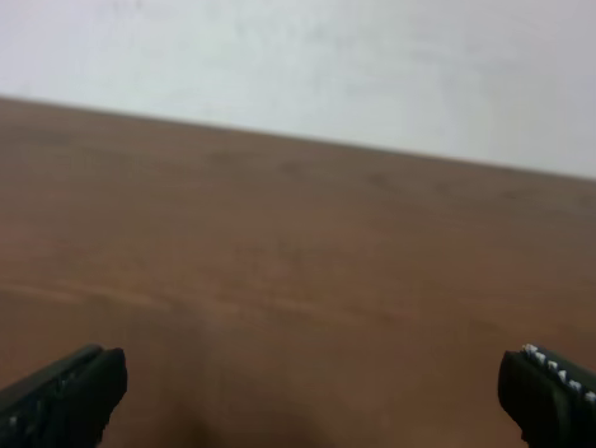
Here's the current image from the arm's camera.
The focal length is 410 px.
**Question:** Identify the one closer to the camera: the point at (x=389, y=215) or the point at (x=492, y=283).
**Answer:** point at (x=492, y=283)

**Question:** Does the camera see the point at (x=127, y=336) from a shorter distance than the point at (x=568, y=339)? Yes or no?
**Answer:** Yes

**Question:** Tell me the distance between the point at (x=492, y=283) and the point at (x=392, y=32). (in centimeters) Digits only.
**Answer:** 34.2

